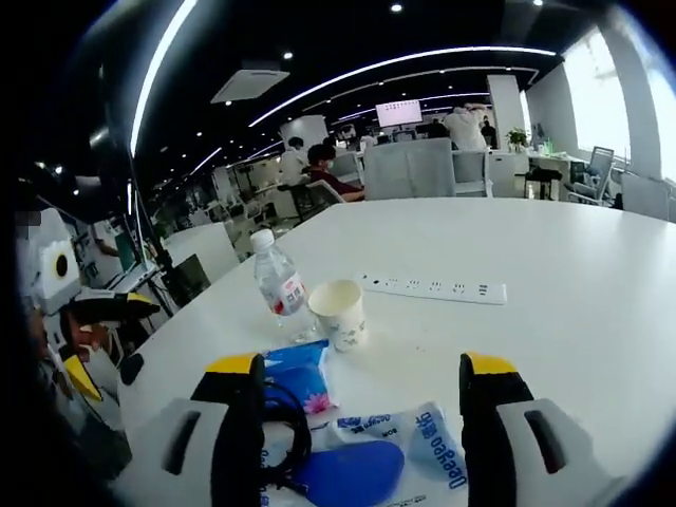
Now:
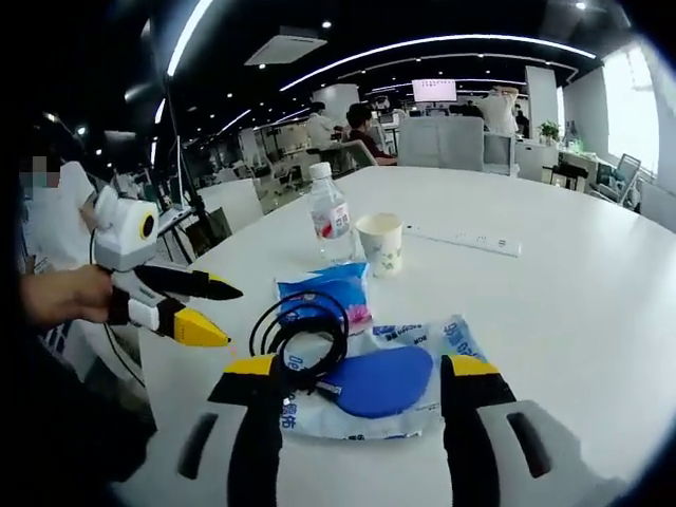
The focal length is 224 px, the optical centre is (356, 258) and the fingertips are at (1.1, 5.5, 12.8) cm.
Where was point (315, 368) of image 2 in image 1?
[281, 465]
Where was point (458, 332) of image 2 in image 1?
[432, 424]
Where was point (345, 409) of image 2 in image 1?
[315, 503]
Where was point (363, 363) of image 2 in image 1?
[330, 460]
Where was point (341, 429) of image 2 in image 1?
out of view
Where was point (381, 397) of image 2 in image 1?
[350, 495]
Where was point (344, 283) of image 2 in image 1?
[303, 369]
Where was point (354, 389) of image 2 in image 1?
[321, 486]
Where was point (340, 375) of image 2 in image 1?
[307, 471]
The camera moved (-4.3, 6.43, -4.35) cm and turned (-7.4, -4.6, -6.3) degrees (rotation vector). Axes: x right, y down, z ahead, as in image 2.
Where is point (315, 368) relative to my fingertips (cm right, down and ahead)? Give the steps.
Same point in image 1: (281, 465)
Lens distortion: too large to triangulate
Depth by eye ~ 21.9 cm
Right of the camera ~ -4.5 cm
Down from the camera ~ 11.9 cm
Offset = (right, down, depth) - fingertips = (-4.5, 11.9, 21.9) - (1.1, 5.5, 12.8) = (-5.6, 6.4, 9.1) cm
Would the fingertips close on that exact spot? no
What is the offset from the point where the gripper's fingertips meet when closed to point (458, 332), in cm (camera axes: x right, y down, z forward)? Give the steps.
Same point in image 1: (432, 424)
Lens distortion: too large to triangulate
Depth by eye ~ 22.2 cm
Right of the camera ~ 11.5 cm
Down from the camera ~ 8.3 cm
Offset = (right, down, depth) - fingertips = (11.5, 8.3, 22.2) - (1.1, 5.5, 12.8) = (10.4, 2.8, 9.4) cm
Would the fingertips close on that exact spot? no
